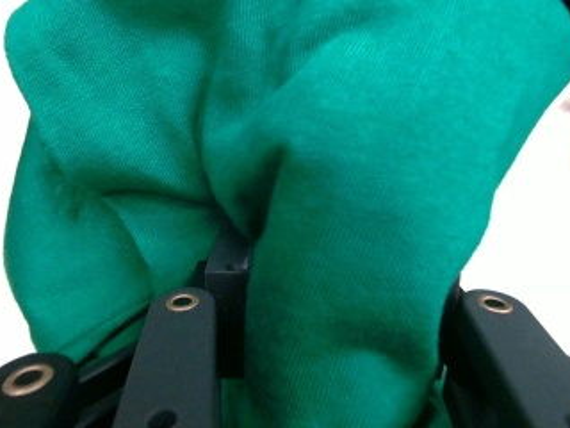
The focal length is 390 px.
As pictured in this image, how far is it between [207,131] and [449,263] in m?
0.055

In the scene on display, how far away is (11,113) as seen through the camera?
0.616ft

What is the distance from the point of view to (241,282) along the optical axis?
3.08 inches

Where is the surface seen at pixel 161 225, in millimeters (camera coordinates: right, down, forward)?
(-32, 3, 99)

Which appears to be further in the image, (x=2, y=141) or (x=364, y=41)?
(x=2, y=141)

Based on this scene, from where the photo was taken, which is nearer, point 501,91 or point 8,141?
point 501,91

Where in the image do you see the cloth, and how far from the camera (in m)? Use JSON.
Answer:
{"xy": [330, 179], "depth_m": 0.062}

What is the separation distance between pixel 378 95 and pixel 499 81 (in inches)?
0.83

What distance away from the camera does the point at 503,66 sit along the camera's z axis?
0.064m

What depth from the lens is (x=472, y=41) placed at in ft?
0.207

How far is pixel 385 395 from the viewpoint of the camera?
0.065 meters

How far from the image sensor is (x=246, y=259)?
0.082 metres

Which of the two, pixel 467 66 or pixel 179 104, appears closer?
pixel 467 66

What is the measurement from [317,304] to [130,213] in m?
0.058

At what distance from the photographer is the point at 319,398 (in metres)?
0.065

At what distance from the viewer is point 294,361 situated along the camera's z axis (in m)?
0.066

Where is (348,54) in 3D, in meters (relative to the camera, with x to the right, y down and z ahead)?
(0.010, -0.026, 0.064)

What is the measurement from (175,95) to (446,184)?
6.2 cm
